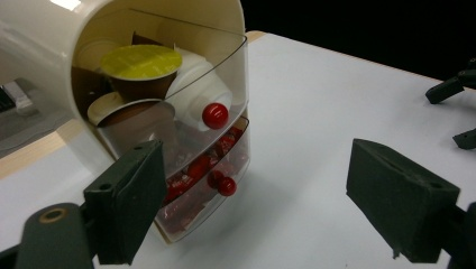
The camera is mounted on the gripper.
Prompt: Which side of the image is free of the yellow lid, left or right? Return JSON.
Response: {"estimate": "right"}

Prompt: If a curtain were drawn across the photo starting from the left edge, would the yellow lid be hidden before the centre is? Return JSON.
Response: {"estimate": "yes"}

